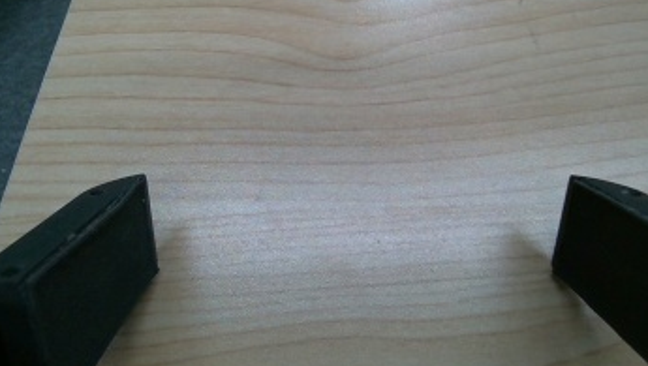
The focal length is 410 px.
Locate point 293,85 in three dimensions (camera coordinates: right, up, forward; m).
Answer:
(-0.009, 0.028, 0.117)

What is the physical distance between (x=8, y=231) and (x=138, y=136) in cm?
3.8

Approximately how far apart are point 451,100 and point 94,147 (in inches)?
3.90

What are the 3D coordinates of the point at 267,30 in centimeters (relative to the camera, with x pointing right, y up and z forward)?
(-1.8, 4.8, 12.5)

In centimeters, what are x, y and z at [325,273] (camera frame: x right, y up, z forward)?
(0.0, -2.1, 9.6)

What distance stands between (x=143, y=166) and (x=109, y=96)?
26 millimetres

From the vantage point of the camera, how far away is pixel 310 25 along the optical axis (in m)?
0.126

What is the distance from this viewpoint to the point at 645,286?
0.221 feet

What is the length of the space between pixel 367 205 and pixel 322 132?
0.024 meters

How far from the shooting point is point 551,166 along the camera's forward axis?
108 millimetres

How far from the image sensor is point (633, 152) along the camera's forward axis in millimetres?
110

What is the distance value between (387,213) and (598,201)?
0.143ft

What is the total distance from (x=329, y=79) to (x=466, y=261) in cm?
6.2

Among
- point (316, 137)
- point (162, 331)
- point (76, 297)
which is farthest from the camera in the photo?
point (316, 137)

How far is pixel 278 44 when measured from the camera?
12.3cm

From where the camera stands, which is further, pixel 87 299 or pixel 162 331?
pixel 162 331

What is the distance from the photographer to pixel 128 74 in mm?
118

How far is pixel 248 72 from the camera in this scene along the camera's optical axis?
118mm

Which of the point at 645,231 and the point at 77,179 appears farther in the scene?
the point at 77,179

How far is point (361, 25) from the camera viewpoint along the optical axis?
0.127 meters

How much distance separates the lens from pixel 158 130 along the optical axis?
4.34 inches

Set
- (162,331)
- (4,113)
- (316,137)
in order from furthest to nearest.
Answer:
(4,113)
(316,137)
(162,331)

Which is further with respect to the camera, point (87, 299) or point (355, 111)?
point (355, 111)
